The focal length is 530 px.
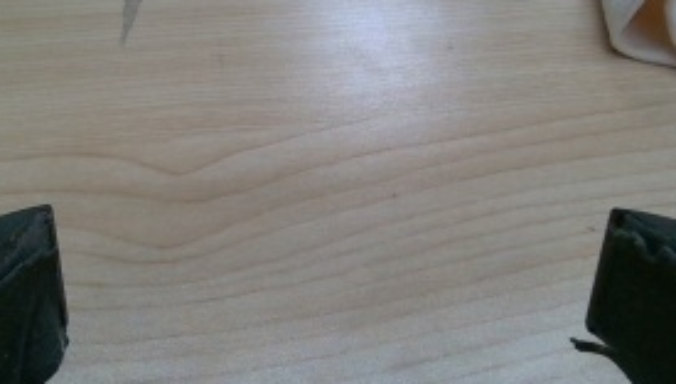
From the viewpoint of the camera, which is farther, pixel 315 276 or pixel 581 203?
pixel 581 203

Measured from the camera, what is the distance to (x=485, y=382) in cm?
11.2

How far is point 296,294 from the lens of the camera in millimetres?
119

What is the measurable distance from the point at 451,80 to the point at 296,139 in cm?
5.6

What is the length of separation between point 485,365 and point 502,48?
0.378ft

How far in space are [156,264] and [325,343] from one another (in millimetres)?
43

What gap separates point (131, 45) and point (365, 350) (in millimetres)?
129

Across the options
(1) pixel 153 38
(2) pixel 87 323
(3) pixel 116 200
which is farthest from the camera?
(1) pixel 153 38

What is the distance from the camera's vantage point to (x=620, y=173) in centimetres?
15.4

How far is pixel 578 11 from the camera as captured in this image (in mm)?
207

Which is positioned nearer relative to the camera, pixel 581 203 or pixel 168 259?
pixel 168 259

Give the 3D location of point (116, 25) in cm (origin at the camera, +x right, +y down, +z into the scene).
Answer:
(-7.9, -5.9, 18.3)

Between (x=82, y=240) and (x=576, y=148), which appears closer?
(x=82, y=240)

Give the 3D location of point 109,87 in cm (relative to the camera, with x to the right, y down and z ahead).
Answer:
(-7.2, -3.3, 16.1)

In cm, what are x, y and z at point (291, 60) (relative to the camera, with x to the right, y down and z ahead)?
(-1.6, -4.3, 17.7)

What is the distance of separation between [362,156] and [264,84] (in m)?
0.042

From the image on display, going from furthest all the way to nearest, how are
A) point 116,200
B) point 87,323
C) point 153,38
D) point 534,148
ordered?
1. point 153,38
2. point 534,148
3. point 116,200
4. point 87,323

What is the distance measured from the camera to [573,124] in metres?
0.166

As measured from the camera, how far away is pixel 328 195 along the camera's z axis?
140 mm

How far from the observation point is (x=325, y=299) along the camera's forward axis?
0.393ft

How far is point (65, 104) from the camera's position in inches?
6.08

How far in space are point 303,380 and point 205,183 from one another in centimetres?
5.9

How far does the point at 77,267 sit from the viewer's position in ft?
0.386
